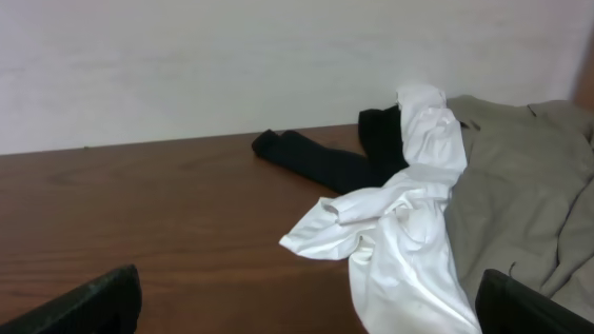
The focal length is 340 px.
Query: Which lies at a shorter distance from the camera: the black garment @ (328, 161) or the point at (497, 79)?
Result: The black garment @ (328, 161).
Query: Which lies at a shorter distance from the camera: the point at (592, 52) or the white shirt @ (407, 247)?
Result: The white shirt @ (407, 247).
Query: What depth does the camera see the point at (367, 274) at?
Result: 29.8 centimetres.
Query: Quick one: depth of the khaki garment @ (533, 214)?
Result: 29.7 centimetres.
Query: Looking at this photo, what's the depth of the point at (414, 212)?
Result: 32.8 centimetres.
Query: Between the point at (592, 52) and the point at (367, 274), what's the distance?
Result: 60.3 centimetres.
